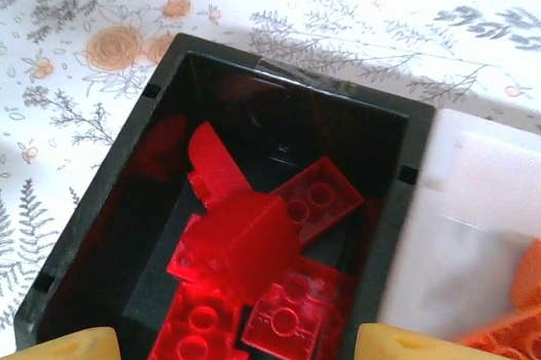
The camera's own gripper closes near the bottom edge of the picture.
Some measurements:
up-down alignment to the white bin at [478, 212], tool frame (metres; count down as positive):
0.025
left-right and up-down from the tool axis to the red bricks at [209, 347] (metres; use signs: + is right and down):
(-0.011, 0.065)
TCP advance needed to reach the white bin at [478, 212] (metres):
0.111
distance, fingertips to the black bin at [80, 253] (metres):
0.087
